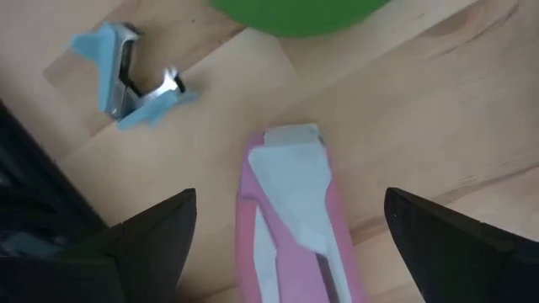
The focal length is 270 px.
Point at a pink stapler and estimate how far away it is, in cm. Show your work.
Position in the image: (290, 211)
Opposite edges: (237, 219), (342, 212)
Size in pixels = √((342 − 237)² + (219 − 212)²) = 105 px
Real size ≈ 5.2 cm
Depth = focal length × real size ÷ size in pixels = 270 × 5.2 ÷ 105 = 13.4 cm
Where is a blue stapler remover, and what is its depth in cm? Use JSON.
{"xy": [125, 78], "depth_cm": 13.8}
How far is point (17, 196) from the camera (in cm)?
16.3
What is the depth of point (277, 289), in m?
0.150
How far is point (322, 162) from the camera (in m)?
0.117
